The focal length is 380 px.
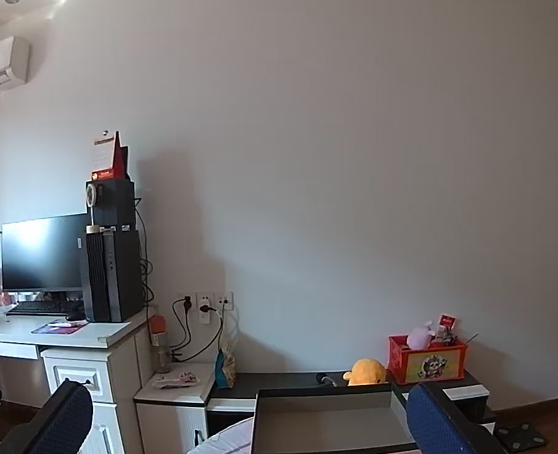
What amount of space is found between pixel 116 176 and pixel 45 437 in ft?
5.184

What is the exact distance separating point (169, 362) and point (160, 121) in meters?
1.160

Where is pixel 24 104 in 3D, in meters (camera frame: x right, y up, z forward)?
(-1.449, 0.771, 1.781)

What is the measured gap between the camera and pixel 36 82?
178.4 cm

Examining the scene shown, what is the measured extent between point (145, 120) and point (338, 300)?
1.271 m

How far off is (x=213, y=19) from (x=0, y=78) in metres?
1.281

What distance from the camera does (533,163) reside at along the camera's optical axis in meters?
1.726

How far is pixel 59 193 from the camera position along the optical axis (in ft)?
5.754

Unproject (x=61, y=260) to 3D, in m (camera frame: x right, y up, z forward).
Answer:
(-1.021, -0.137, 1.583)

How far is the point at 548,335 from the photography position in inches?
66.66

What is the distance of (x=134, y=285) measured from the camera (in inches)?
61.30

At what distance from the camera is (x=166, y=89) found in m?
1.761

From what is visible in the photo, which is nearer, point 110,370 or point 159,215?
point 110,370

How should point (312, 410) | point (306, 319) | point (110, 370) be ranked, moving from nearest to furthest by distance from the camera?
1. point (312, 410)
2. point (110, 370)
3. point (306, 319)

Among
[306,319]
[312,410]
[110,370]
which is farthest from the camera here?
[306,319]

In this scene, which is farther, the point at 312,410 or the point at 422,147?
the point at 422,147

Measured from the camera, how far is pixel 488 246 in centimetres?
171.6

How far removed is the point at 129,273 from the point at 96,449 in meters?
0.761

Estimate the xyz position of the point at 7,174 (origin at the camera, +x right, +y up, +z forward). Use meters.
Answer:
(-1.544, 0.356, 1.770)

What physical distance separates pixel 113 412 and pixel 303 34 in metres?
1.901

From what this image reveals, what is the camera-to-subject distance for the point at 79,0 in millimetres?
1789

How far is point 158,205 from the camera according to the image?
1740mm
